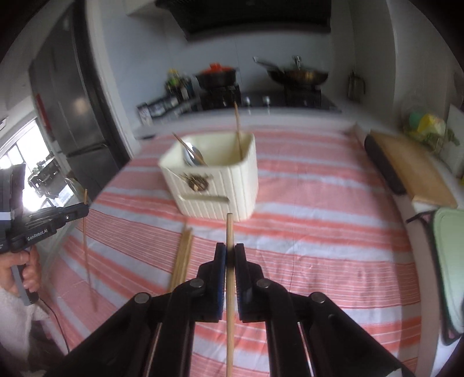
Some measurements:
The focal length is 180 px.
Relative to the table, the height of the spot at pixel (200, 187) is 0.083 m.
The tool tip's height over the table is 0.148 m.
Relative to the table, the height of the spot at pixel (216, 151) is 0.082 m.
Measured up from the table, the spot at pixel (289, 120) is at 0.027 m.
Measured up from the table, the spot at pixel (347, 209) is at 0.000 m.
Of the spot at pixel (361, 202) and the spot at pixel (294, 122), the spot at pixel (361, 202) is lower.
